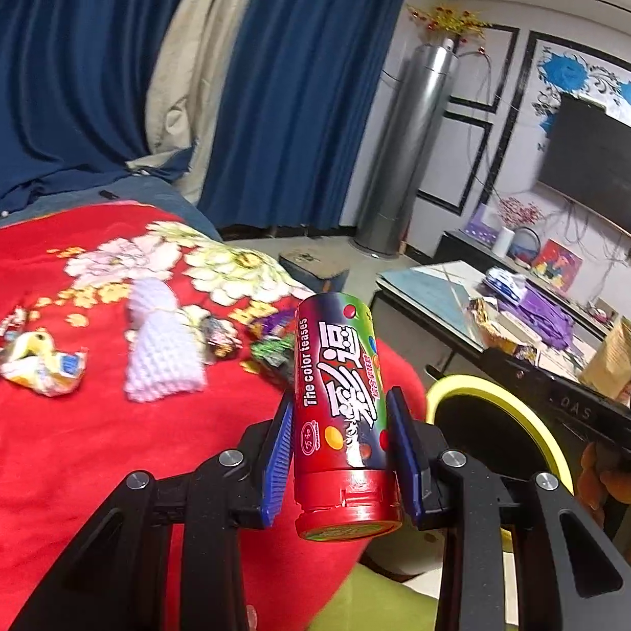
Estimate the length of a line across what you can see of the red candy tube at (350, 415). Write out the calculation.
Actual size: about 3.0 cm
Endpoints: (295, 417), (386, 415)
Apparent size = sqrt((386 - 295)^2 + (417 - 415)^2) = 91 px
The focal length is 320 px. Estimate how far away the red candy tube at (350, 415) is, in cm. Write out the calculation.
Depth = focal length * actual size / apparent size = 320 * 3.0 / 91 = 10.5 cm
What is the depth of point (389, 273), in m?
0.975
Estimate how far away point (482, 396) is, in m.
0.437
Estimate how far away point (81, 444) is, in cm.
14.6
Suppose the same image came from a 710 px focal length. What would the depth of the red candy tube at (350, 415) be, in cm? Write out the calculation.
Depth = focal length * actual size / apparent size = 710 * 3.0 / 91 = 23.4 cm
